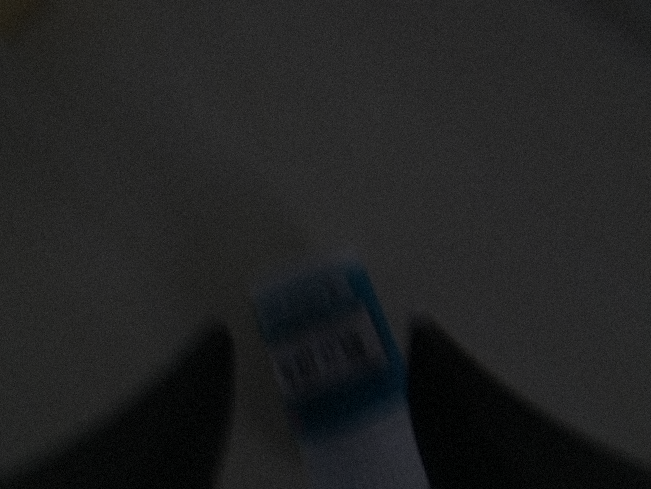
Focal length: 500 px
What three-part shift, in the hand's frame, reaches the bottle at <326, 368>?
right by 0.0 inches, down by 0.5 inches, forward by 0.4 inches
